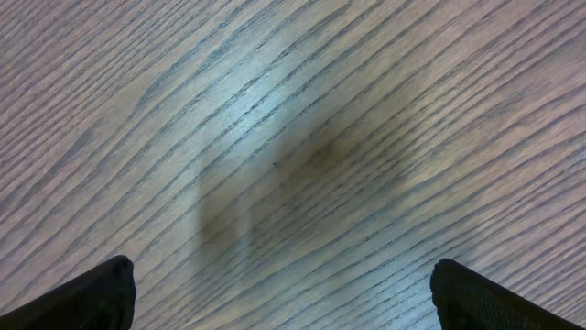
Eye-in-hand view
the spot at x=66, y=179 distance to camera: 6 inches
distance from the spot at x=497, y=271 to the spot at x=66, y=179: 10 inches
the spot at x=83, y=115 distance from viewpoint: 6 inches
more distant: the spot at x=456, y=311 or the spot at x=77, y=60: the spot at x=77, y=60
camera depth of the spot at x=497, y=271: 6 inches
